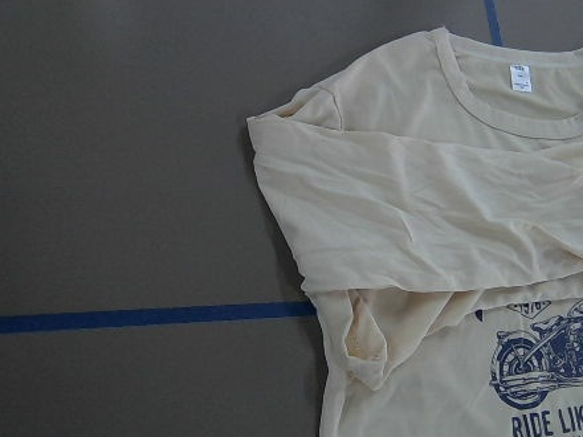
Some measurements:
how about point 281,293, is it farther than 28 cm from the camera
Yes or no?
Yes
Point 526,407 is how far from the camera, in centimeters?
42.9 cm or so.
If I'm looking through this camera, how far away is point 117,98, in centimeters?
It's roughly 42.8 cm from the lens.
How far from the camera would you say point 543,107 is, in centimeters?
Point 543,107 sits about 51.9 cm away.
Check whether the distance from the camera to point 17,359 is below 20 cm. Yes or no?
No
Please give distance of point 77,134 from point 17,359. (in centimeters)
Somewhere around 14.5 cm.
